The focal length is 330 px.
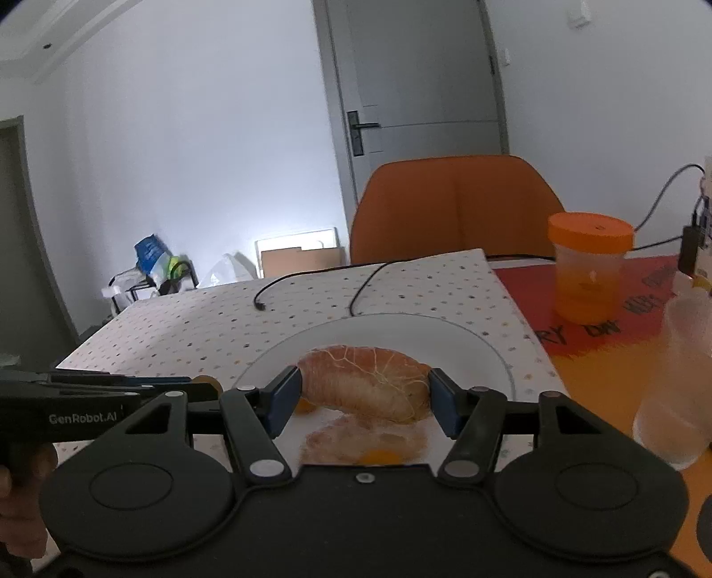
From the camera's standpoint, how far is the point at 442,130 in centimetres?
149.2

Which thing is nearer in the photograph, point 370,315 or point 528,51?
point 370,315

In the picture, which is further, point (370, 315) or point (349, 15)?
point (349, 15)

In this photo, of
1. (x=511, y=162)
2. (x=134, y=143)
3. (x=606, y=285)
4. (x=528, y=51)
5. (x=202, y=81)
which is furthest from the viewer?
(x=134, y=143)

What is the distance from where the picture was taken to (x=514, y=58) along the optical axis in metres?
1.108

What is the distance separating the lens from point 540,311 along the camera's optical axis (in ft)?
1.157

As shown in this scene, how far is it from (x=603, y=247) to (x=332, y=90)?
156.9 centimetres

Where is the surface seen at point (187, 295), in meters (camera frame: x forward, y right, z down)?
(0.563, -0.338, 0.003)

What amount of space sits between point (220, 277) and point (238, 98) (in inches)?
38.59

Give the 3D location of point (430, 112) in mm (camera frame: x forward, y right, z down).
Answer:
(1454, 318, -905)

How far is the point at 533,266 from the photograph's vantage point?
18.37 inches

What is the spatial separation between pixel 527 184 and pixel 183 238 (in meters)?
1.898

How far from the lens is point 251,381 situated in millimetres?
254

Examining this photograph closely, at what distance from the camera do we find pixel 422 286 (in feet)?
1.452

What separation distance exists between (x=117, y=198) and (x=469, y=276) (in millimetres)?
2290

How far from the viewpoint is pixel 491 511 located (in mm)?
44

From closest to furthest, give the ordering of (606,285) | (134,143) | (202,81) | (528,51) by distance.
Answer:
1. (606,285)
2. (528,51)
3. (202,81)
4. (134,143)

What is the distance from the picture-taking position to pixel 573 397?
226 mm

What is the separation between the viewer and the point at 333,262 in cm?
175.3

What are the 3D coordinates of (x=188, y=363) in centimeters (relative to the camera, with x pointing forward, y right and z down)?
(35.0, -21.2, 8.2)

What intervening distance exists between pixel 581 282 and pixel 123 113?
2.414 m

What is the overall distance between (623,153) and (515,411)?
95.9 cm

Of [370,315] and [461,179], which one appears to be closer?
[370,315]
